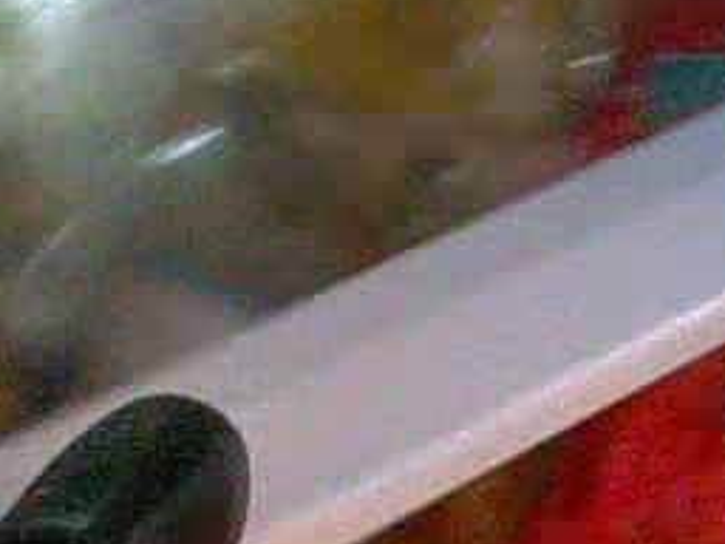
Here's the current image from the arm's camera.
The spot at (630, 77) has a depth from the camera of 0.289 meters.
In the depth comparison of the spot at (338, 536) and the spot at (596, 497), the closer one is the spot at (338, 536).
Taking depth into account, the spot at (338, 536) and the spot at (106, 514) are 0.049 meters apart.
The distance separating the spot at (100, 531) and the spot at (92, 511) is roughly 0.003 meters.
